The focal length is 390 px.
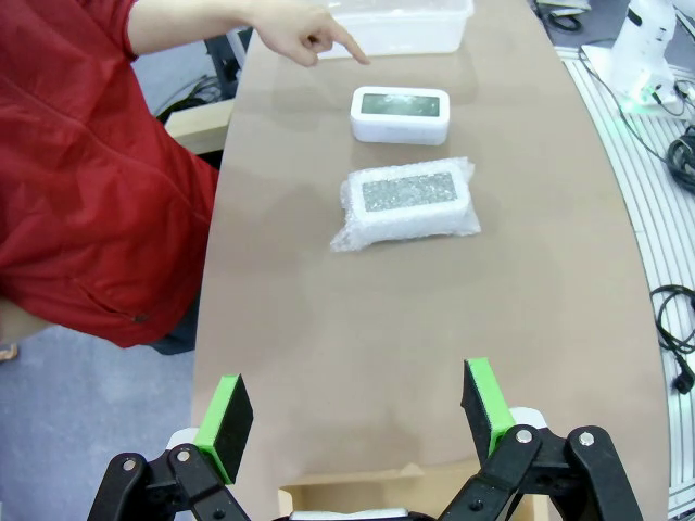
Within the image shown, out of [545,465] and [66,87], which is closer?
[545,465]

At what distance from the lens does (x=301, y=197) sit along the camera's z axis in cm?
52.9

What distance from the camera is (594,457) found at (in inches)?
3.02

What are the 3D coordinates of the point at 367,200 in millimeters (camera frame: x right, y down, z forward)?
(19, -77, 452)

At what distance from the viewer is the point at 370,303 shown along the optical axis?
0.464 m

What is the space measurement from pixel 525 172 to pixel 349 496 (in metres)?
0.475

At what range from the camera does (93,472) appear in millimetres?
1278

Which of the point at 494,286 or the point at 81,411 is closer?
the point at 494,286

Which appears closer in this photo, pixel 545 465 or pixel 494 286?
pixel 545 465

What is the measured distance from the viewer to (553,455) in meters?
0.087

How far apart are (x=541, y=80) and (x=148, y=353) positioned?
5.324ft

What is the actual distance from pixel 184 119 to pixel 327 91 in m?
1.237

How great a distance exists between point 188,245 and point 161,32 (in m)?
0.326

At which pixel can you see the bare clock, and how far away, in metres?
(400,114), 0.510 metres

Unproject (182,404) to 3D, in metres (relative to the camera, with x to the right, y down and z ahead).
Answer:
(-0.656, 0.536, 1.379)

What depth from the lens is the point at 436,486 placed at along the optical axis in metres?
0.374

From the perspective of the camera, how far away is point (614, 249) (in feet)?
1.487

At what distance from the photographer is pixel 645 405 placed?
14.66 inches
